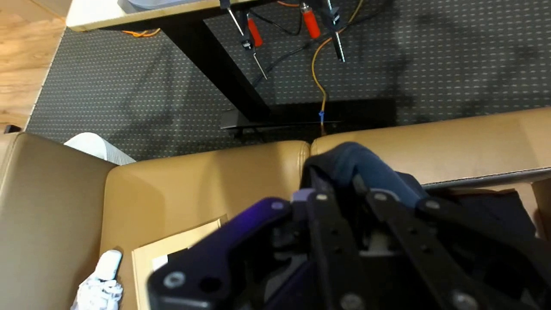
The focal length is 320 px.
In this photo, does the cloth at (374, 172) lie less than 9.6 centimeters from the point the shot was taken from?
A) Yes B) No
B
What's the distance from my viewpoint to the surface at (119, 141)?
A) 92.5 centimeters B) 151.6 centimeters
B
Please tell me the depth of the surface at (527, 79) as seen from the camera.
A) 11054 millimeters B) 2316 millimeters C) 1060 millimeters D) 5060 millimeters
C
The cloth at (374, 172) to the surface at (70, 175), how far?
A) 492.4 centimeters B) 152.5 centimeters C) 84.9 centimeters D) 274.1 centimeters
C
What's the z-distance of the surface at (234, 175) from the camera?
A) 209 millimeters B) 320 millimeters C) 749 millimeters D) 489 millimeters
C
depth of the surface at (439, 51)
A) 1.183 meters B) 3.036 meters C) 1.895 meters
A
